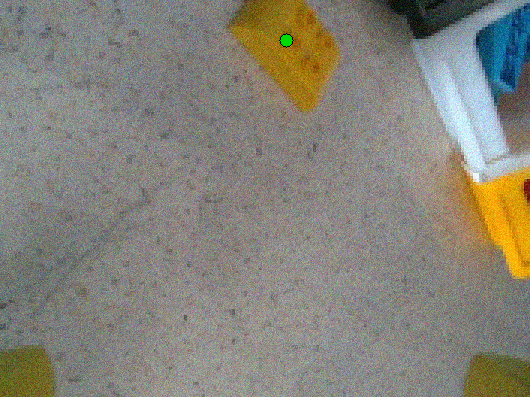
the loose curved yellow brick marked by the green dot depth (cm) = 20
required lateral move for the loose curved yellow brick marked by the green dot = right
